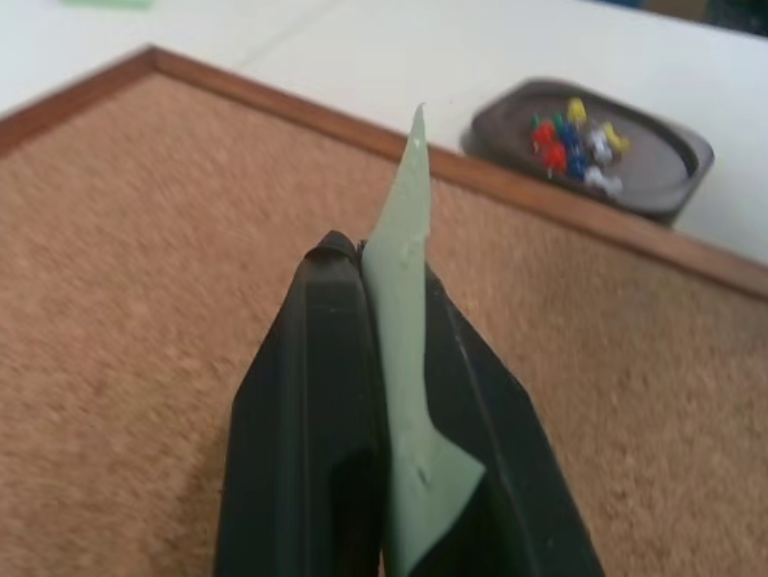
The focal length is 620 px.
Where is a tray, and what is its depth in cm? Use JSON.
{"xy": [670, 150], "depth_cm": 27.0}
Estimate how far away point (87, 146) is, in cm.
22.4
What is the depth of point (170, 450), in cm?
13.4
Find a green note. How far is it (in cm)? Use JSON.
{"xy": [409, 204], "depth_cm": 7.8}
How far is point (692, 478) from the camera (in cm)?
14.1
